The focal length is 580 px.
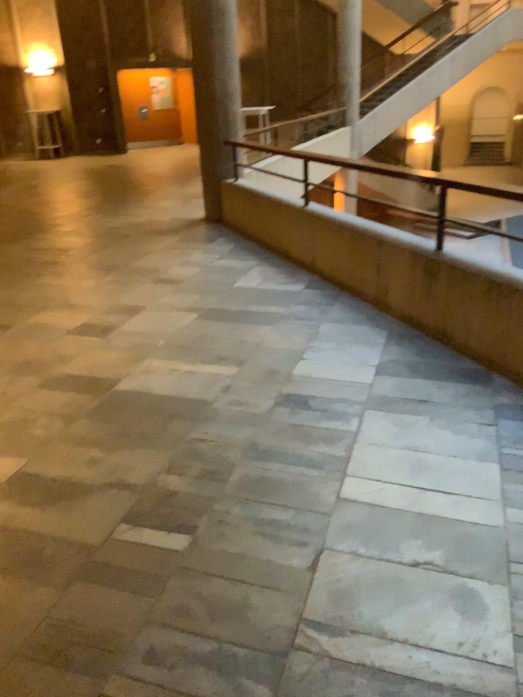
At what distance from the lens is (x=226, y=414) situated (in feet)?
9.28

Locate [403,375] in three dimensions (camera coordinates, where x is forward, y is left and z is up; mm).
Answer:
(3119, -771, -188)

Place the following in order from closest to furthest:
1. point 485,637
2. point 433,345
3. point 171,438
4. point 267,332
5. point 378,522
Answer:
point 485,637
point 378,522
point 171,438
point 433,345
point 267,332

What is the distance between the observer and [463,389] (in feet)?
9.72

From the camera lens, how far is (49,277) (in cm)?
499

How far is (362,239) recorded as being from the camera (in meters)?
4.32

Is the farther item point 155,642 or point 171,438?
point 171,438

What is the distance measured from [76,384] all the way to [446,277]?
2.24 meters

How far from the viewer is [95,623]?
5.71ft

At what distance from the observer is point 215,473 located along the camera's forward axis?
2395 mm

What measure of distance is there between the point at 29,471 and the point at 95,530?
0.53 m

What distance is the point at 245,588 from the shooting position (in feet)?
6.04

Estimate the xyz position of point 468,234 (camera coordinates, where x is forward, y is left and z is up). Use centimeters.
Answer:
(345, -124, 64)

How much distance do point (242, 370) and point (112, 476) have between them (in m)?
1.08

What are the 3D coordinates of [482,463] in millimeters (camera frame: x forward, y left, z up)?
(2385, -915, -504)

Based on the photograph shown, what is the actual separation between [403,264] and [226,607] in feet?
8.85

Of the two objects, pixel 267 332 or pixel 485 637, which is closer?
pixel 485 637

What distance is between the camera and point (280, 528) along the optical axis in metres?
2.09

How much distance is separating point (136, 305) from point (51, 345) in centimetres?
81

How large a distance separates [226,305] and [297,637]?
2.84m

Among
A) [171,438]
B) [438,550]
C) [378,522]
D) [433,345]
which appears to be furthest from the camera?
[433,345]

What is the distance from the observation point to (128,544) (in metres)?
2.04

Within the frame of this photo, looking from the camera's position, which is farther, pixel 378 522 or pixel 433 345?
pixel 433 345
